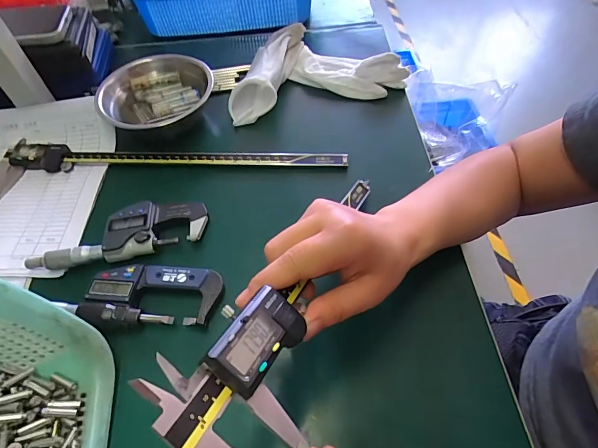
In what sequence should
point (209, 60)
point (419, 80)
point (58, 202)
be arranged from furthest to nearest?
1. point (419, 80)
2. point (209, 60)
3. point (58, 202)

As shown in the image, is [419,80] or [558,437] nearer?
[558,437]

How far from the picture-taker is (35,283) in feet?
1.160

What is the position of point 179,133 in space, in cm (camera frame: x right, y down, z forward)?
(-13.9, -10.6, 45.0)

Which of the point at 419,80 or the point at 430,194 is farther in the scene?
the point at 419,80

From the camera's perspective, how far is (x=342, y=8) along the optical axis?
0.588 metres

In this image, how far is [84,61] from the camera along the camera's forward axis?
17.94 inches

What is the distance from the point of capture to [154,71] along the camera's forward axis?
0.451 metres

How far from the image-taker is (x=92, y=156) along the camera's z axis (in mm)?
426

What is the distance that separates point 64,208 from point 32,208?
34 millimetres

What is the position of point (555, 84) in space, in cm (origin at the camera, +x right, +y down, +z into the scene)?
(100.2, -54.4, 151.4)

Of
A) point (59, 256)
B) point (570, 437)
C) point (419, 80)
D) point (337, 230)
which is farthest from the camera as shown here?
point (419, 80)

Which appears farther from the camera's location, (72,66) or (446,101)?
(446,101)

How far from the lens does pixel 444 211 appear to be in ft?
1.003

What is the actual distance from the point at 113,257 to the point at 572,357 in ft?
1.331

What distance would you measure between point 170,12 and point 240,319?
1.595ft

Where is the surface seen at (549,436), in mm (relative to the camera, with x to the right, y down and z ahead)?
(205, 174, 317)

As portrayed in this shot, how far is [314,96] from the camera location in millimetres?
483

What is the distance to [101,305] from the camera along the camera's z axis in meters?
0.316

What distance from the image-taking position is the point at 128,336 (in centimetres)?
31.6

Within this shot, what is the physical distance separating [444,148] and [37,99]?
90.3cm

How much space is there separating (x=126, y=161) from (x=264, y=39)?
284 mm

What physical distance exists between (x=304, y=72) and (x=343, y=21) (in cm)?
15.8
